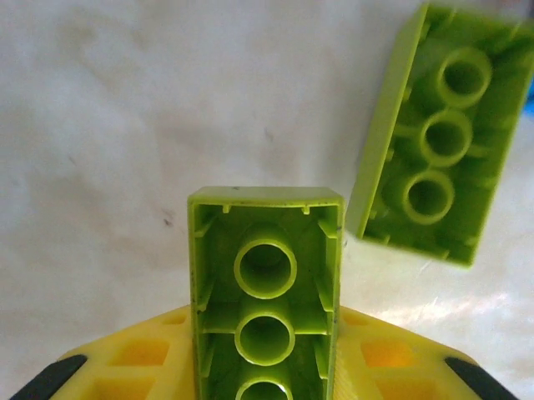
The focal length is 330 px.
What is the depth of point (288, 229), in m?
0.076
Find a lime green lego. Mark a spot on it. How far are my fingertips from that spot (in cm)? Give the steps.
Where the fingertips would meet: pixel (264, 322), depth: about 9.4 cm
Lime green lego: pixel (459, 75), depth: about 8.8 cm
Forward = object depth - fingertip depth = 8.8 - 9.4 = -0.6 cm
Right of the fingertips: about 5.3 cm
Down from the fingertips: about -6.9 cm
Straight-line distance = sqrt(forward^2 + right^2 + down^2) = sqrt((-0.6)^2 + 5.3^2 + (-6.9)^2) = 8.7 cm
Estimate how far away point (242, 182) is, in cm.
10.9
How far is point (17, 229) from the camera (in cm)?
11.2
